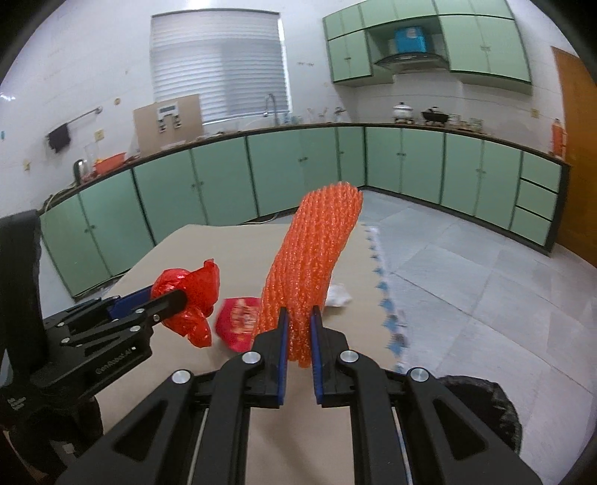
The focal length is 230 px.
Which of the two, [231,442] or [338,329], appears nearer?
[231,442]

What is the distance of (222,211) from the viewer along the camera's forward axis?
1.68 metres

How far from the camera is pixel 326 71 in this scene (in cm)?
217.9

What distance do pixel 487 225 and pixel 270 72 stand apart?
259.0 centimetres

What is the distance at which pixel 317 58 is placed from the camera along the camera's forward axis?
2036 millimetres

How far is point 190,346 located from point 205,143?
153.7 centimetres

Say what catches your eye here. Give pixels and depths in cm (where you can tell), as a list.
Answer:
- orange foam net sleeve (312, 257)
- black bin (481, 403)
- tiled floor (466, 269): 108.6 cm
- bag (190, 295): 17.2 cm
- red printed packet (239, 319): 26.2 cm
- tabletop (231, 246): 48.7 cm

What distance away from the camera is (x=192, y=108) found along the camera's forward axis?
54.44 inches

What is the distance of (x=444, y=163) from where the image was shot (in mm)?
1608

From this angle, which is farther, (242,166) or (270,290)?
(242,166)

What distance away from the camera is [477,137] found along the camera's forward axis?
48.95 inches

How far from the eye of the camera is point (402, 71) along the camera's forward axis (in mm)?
1800

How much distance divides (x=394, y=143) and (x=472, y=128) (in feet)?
2.74

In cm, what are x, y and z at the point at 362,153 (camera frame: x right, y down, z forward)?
(70.8, -111.5, 229.7)

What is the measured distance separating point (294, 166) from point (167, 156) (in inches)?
41.41

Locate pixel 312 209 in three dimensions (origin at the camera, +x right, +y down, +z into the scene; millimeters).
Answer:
(9, -31, 159)

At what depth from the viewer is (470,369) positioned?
1.938ft
